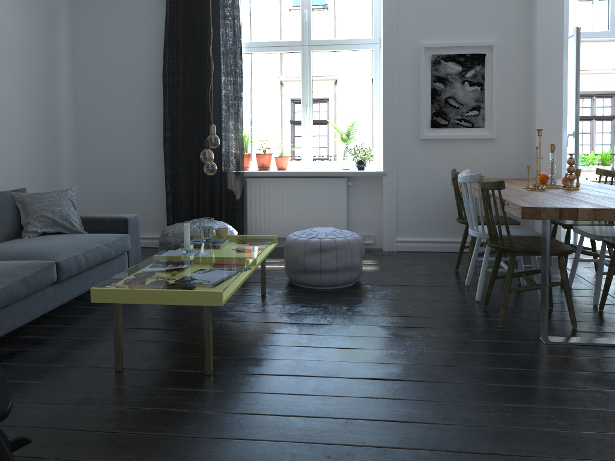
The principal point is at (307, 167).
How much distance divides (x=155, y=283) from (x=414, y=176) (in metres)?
5.93

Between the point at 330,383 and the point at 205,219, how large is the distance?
4.99 ft

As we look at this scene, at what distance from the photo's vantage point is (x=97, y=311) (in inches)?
130

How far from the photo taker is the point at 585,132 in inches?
506

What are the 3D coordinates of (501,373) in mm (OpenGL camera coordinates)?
(865, -921, -2361)

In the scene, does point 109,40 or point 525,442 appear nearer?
point 525,442

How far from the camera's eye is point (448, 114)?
4.97 m

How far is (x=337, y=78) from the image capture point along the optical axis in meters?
5.56

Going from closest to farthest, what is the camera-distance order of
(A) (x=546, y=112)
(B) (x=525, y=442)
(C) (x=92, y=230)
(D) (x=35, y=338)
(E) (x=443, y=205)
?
1. (B) (x=525, y=442)
2. (D) (x=35, y=338)
3. (C) (x=92, y=230)
4. (A) (x=546, y=112)
5. (E) (x=443, y=205)

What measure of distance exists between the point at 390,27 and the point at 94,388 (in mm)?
3918

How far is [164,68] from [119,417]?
3723 mm

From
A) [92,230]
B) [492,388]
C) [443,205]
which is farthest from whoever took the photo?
[443,205]

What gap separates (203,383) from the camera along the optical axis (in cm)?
228

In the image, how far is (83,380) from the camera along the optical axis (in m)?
2.32

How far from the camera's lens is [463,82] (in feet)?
16.2

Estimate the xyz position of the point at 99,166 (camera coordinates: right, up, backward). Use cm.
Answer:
(-212, 1, -539)

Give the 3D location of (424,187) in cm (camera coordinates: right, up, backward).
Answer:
(111, -19, -503)

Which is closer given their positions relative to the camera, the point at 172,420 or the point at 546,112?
the point at 172,420

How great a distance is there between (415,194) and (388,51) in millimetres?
1377

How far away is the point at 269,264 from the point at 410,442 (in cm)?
282

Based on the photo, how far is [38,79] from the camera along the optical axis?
481cm

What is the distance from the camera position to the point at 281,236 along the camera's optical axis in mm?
5226

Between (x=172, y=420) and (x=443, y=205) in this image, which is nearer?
(x=172, y=420)
